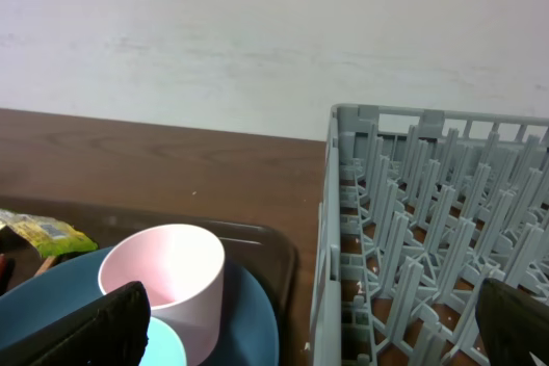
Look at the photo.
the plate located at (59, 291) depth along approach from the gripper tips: 12.1 centimetres.
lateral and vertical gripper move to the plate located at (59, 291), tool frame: Left: 18.4 centimetres, down: 10.5 centimetres.
